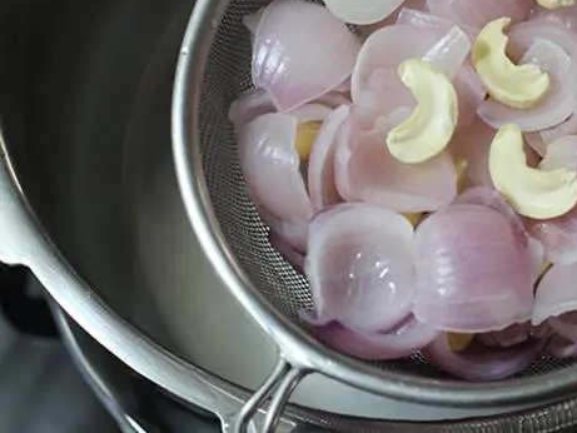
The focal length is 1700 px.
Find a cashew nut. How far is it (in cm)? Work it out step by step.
Pixel: (424, 114)
Opposite edges: (416, 162), (432, 64)
Apparent span = sqrt((432 - 416)^2 + (162 - 64)^2) = 99 px
Actual span: about 2.6 cm
Distance = focal length * actual span / apparent span = 1700 * 2.6 / 99 = 44.6 cm
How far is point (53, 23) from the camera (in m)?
0.511
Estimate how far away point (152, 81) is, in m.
0.533
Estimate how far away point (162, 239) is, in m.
0.513
